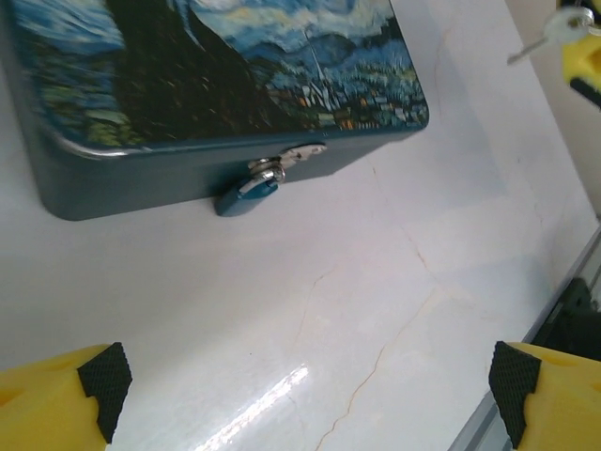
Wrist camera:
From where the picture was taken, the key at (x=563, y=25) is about 12.7 centimetres away.
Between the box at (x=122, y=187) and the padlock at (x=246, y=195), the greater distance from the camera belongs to the padlock.
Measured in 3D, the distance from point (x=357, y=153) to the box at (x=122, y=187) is 11.9 centimetres.
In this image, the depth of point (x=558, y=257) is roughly 43.5 centimetres.
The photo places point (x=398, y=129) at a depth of 17.3 centimetres.
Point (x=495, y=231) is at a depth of 35.9 centimetres.
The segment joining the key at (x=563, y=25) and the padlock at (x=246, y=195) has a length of 13.7 centimetres.
